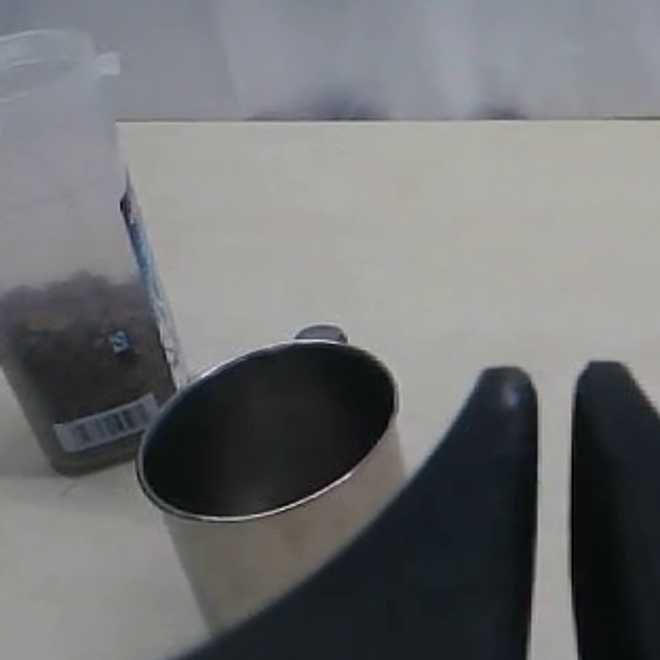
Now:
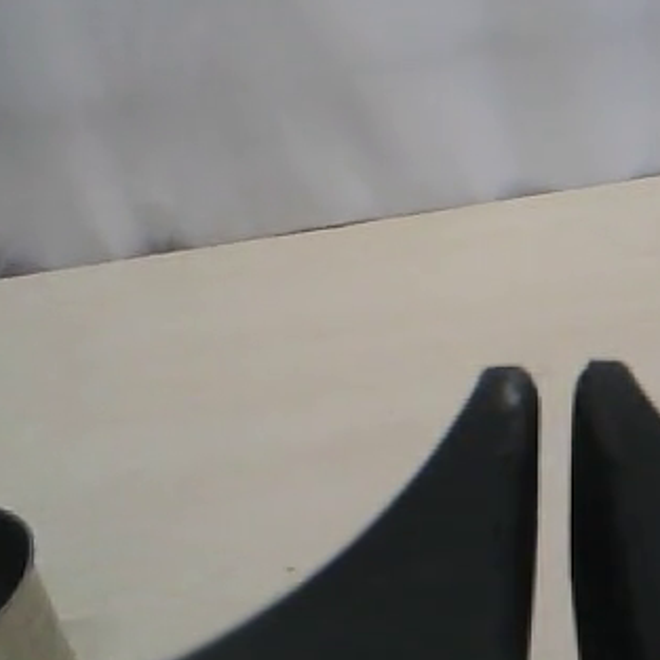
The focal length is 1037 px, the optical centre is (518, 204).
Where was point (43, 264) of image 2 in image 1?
[389, 113]
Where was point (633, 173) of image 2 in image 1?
out of view
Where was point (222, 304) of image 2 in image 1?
[552, 181]
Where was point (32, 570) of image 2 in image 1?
[394, 421]
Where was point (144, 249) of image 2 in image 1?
[483, 114]
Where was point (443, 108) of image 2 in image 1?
out of view
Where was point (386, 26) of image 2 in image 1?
out of view
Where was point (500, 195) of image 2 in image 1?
out of view
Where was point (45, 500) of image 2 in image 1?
[383, 341]
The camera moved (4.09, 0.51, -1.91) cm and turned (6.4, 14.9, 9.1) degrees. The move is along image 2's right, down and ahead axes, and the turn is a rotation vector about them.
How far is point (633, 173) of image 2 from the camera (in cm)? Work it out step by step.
In image 1: out of view, so can't triangulate
Depth by eye ≈ 73.0 cm
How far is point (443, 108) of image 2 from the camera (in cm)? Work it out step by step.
In image 1: out of view, so can't triangulate
Depth by eye ≈ 69.2 cm
